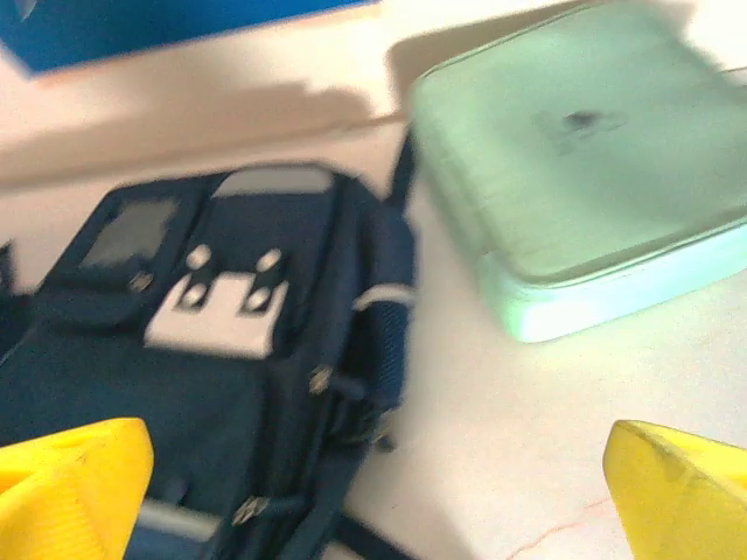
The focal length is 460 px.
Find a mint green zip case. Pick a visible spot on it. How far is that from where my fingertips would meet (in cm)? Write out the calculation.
Where the fingertips would meet: pixel (377, 443), depth ~ 9.4 cm
Mint green zip case: pixel (584, 163), depth ~ 33.7 cm
Forward = object depth - fingertip depth = 33.7 - 9.4 = 24.3 cm
Right of the fingertips ~ 15.6 cm
Down from the fingertips ~ -12.0 cm
Straight-line distance = sqrt(forward**2 + right**2 + down**2) = sqrt(24.3**2 + 15.6**2 + (-12.0)**2) = 31.3 cm
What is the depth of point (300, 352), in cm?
32.3
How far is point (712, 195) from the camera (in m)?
0.30
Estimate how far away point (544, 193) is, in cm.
33.3
